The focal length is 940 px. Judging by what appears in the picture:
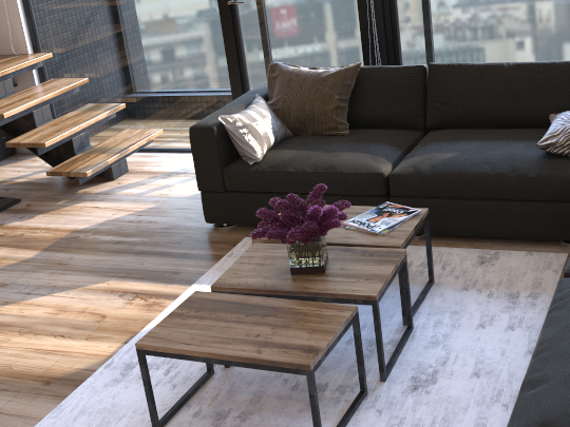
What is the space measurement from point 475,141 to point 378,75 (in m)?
0.76

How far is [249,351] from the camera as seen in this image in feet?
9.89

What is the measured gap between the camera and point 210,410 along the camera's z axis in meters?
3.37

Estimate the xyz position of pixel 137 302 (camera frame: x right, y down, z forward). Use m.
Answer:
(-0.67, 0.40, 4.32)

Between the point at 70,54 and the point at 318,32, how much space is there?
6.21 feet

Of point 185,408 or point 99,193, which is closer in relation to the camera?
point 185,408

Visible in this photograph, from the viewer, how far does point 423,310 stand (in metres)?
3.86

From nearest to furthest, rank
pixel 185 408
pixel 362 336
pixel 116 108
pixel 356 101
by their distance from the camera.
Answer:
pixel 185 408 → pixel 362 336 → pixel 356 101 → pixel 116 108

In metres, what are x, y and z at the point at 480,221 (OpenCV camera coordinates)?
(0.92, 0.04, 4.36)

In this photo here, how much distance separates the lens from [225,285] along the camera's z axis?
3.51m

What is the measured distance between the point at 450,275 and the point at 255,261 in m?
0.96

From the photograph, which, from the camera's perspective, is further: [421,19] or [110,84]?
[110,84]

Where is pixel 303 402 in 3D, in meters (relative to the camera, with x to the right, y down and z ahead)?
(0.07, 0.67, 3.34)

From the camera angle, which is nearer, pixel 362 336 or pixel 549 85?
pixel 362 336

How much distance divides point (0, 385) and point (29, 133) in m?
2.59

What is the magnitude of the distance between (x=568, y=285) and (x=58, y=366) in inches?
80.2

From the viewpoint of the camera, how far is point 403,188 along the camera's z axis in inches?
176

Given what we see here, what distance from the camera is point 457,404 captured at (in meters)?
3.19

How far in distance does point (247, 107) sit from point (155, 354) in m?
2.24

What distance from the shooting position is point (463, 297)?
154 inches

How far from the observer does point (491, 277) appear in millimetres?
4052

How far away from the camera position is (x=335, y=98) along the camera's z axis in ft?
16.6

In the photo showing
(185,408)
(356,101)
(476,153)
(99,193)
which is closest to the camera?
(185,408)
